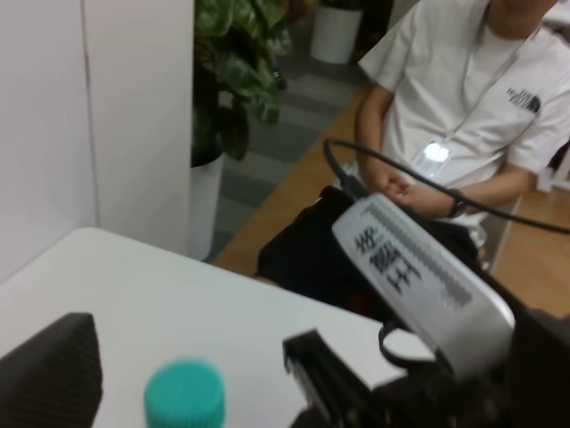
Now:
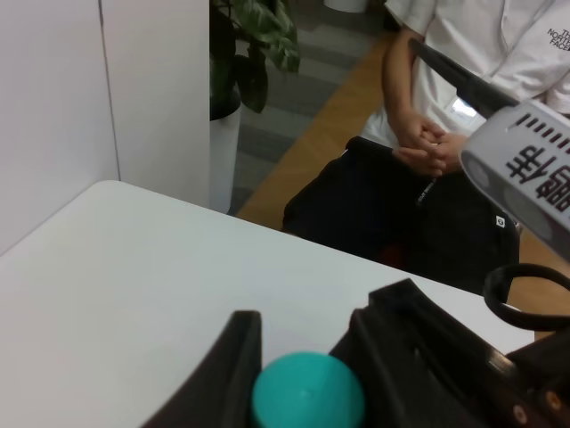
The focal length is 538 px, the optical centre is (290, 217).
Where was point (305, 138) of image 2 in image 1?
[286, 183]
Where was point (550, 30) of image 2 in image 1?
[510, 90]
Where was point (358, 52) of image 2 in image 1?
[340, 101]
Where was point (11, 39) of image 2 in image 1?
[1, 103]
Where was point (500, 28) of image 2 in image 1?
[464, 87]
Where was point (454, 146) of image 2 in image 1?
[419, 197]
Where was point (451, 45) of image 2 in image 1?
[418, 102]
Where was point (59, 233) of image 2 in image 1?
[37, 277]
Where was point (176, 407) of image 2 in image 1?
on the gripper
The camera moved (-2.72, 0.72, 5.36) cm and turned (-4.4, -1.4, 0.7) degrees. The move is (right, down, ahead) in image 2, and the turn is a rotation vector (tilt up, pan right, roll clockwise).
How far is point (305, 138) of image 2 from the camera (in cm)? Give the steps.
In image 1: (286, 183)
Lens distortion: small
Corrected for the turn = (286, 183) rotated by (4.4, 1.4, -0.7) degrees = (299, 141)
Parallax in x = 299 - 305 = -6 px, too small to triangulate
Depth ≈ 241.1 cm
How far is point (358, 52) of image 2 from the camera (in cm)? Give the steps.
In image 1: (340, 101)
Lens distortion: small
Corrected for the turn = (340, 101) rotated by (4.4, 1.4, -0.7) degrees = (353, 56)
Parallax in x = 353 - 358 = -5 px, too small to triangulate
Depth ≈ 349.2 cm
